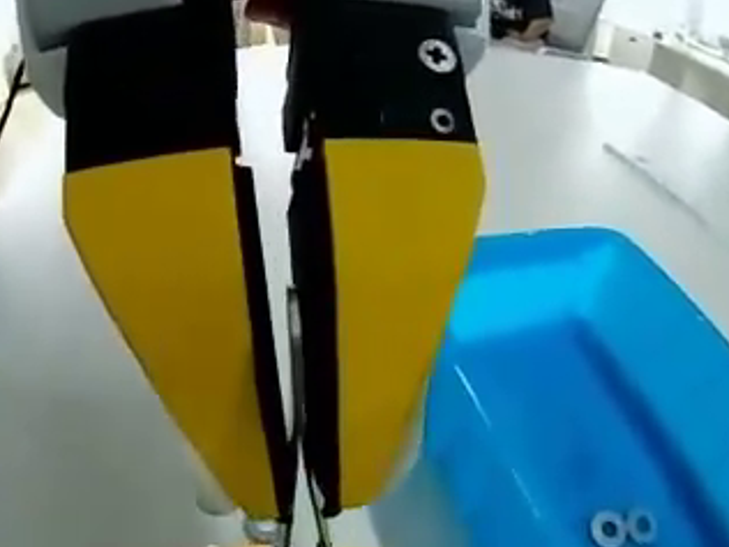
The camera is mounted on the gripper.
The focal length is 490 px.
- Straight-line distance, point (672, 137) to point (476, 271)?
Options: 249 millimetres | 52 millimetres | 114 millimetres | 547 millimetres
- 547 millimetres
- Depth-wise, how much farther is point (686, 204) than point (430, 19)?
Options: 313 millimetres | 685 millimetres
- 313 millimetres
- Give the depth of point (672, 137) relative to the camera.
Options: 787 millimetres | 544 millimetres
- 544 millimetres
